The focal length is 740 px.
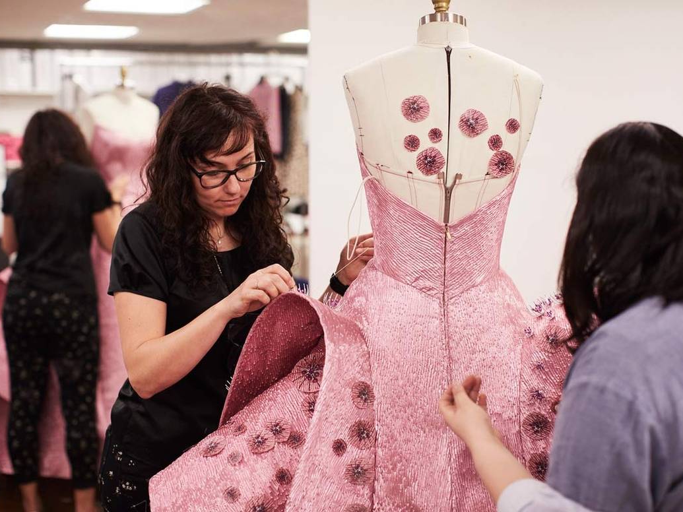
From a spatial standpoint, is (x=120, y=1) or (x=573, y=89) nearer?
(x=573, y=89)

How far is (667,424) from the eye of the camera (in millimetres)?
824

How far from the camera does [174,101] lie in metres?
1.52

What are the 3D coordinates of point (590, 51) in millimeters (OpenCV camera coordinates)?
(856, -703, 2549)

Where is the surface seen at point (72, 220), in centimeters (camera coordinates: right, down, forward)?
(-107, -14, 295)

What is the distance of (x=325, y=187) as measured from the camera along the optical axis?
8.48 ft

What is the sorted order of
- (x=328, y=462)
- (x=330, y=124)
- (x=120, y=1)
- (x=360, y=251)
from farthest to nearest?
(x=120, y=1), (x=330, y=124), (x=360, y=251), (x=328, y=462)

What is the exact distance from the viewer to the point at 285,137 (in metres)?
3.51

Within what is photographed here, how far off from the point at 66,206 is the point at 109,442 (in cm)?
164

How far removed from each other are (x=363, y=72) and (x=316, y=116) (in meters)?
1.09

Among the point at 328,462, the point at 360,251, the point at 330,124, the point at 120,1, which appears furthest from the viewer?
the point at 120,1

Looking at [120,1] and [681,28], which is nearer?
[681,28]

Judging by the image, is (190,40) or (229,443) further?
(190,40)

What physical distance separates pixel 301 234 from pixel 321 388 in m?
2.62

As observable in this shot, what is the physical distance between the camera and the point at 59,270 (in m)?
2.97

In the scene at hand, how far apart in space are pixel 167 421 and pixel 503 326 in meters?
0.68

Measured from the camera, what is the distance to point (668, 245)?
907mm

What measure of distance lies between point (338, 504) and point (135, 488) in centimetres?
53

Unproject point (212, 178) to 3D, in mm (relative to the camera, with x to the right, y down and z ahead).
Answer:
(-256, -154, 1481)

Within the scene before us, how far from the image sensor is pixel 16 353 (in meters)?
3.00

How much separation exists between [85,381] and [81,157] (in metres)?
0.92

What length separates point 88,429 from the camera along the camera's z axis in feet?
10.2

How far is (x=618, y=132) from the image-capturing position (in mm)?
961
